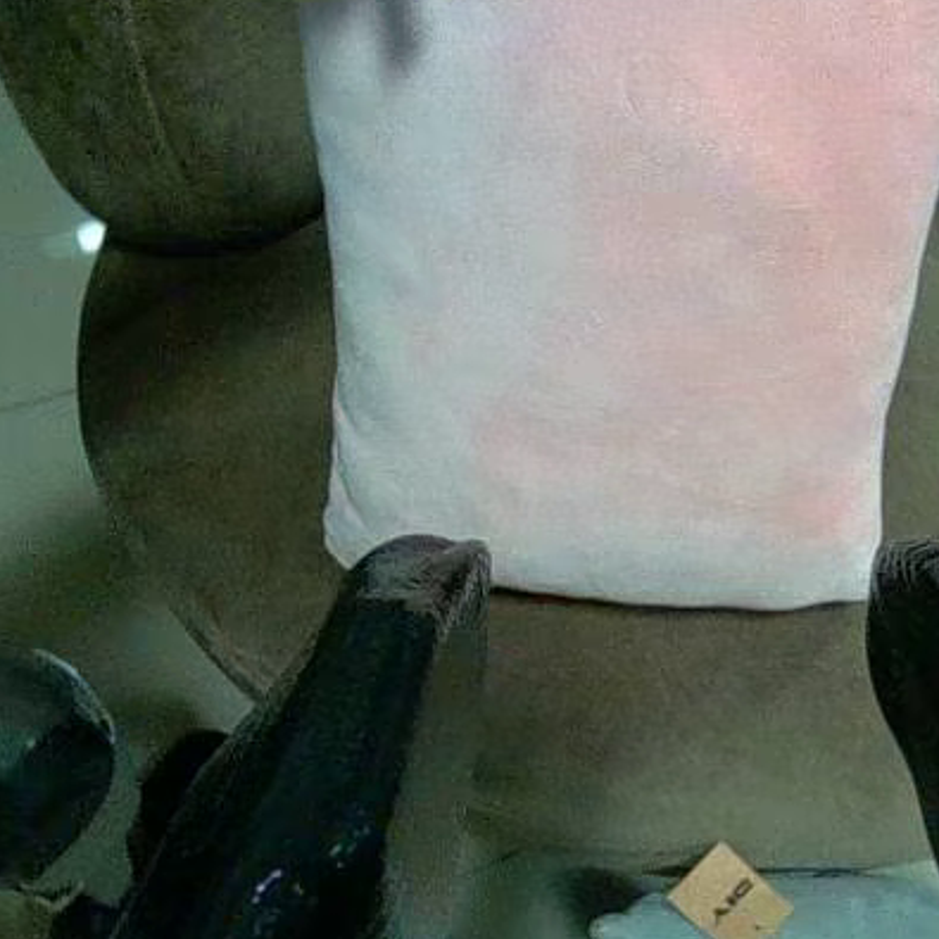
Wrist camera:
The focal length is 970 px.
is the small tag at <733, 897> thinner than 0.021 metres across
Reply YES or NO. NO
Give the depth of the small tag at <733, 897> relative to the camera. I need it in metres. 0.446 metres
